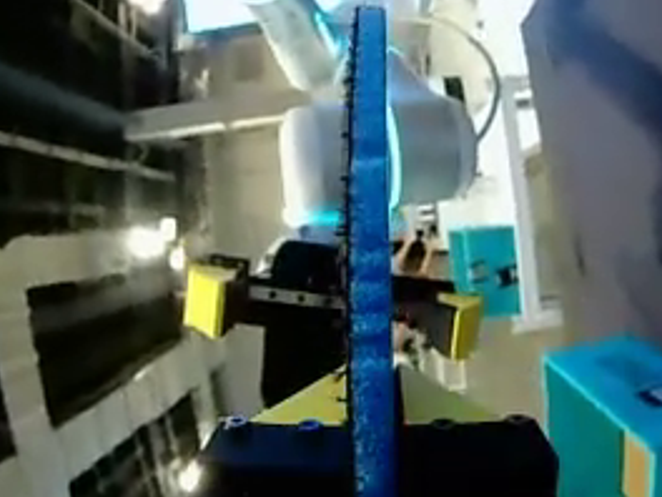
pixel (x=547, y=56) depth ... 0.897 metres
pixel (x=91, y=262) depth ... 5.828 metres
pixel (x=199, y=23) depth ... 2.002 metres
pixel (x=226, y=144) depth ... 6.724 metres
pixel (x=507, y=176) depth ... 1.555 metres
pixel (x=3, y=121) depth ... 4.271 metres
